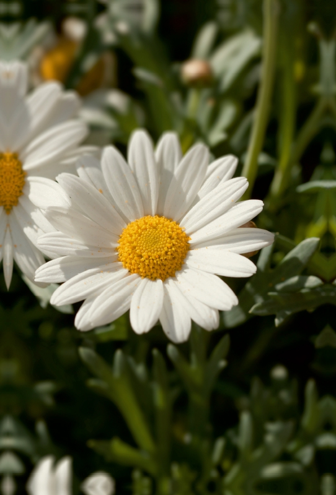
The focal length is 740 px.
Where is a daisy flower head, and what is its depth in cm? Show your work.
Location: (150, 237)
Opposite edges: (37, 271), (260, 210)
Size in the image = sqrt((260 - 37)**2 + (271 - 210)**2) = 231 px
True size ~ 5.1 cm
Depth = focal length * true size / size in the image = 740 * 5.1 / 231 = 16.3 cm
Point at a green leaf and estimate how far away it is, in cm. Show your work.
Location: (121, 394)
Opposite edges: (84, 347), (154, 450)
Size in the image = sqrt((154 - 84)**2 + (450 - 347)**2) = 125 px
True size ~ 3.2 cm
Depth = focal length * true size / size in the image = 740 * 3.2 / 125 = 18.9 cm
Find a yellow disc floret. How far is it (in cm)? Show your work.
Location: (153, 247)
Opposite edges: (117, 247), (188, 247)
Size in the image = 188 - 117 = 71 px
True size ~ 1.6 cm
Depth = focal length * true size / size in the image = 740 * 1.6 / 71 = 16.7 cm
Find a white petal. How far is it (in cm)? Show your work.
Location: (144, 169)
Opposite edges: (137, 130), (153, 216)
Size in the image = sqrt((153 - 137)**2 + (216 - 130)**2) = 87 px
True size ~ 2.0 cm
Depth = focal length * true size / size in the image = 740 * 2.0 / 87 = 17.0 cm
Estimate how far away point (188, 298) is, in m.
0.154
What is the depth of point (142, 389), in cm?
20.0
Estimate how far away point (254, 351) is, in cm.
21.6
